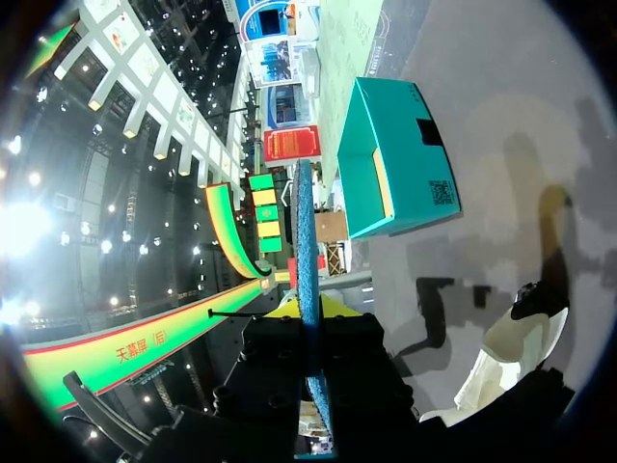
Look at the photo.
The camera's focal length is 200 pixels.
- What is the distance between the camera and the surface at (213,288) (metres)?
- approx. 7.090 m
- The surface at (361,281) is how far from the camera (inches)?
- approx. 124.6 in
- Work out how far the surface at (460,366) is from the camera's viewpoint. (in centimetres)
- approx. 24.5 cm
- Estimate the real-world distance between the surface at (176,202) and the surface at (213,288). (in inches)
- approx. 142.6 in
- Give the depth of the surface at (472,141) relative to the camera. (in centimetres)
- approx. 22.7 cm
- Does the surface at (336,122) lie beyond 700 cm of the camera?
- no
